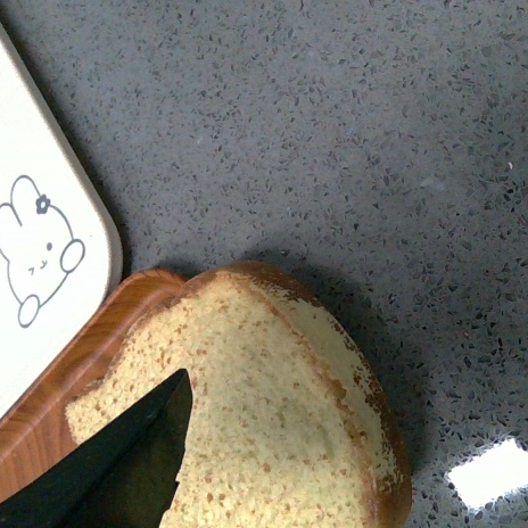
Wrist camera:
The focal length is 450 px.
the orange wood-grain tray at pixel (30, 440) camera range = 24 cm
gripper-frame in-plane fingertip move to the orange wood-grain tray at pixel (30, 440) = 17 cm to the left, 13 cm down
